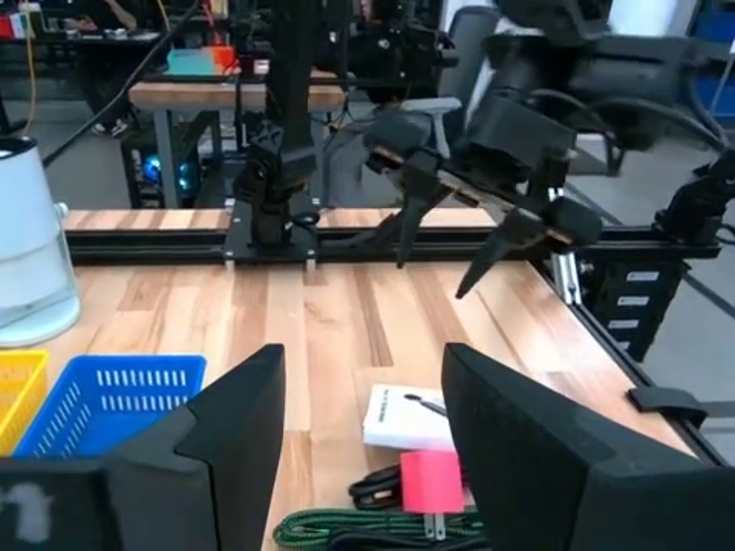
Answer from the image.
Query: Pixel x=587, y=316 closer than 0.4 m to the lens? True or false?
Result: false
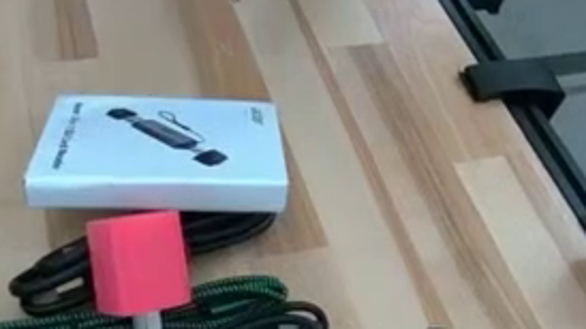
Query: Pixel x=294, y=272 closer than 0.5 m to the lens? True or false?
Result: true
